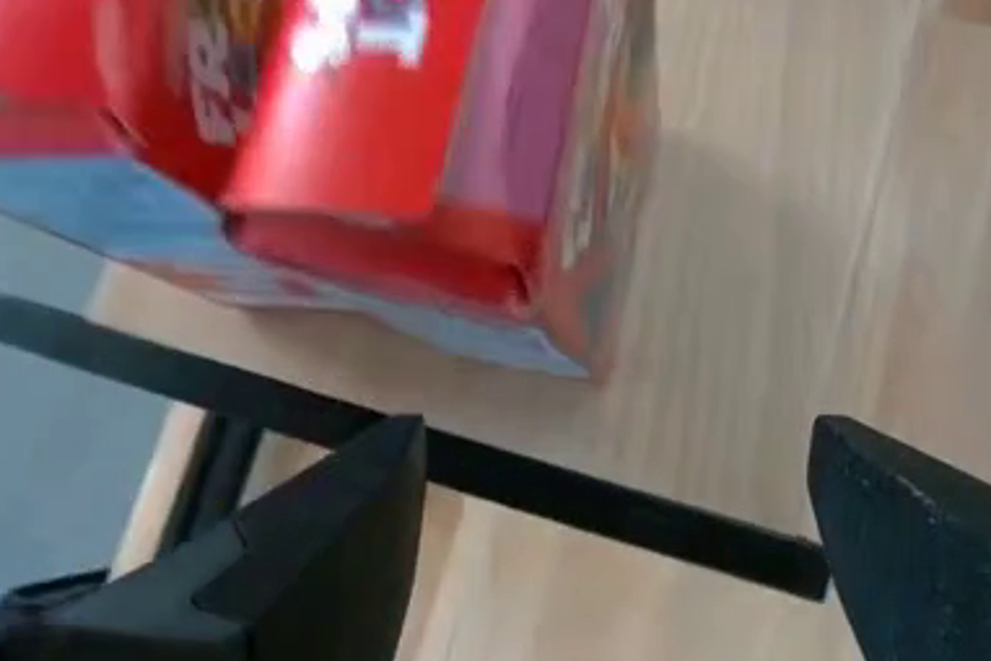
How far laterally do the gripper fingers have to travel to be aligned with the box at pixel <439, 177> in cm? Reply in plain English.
2.2 cm left, approximately.
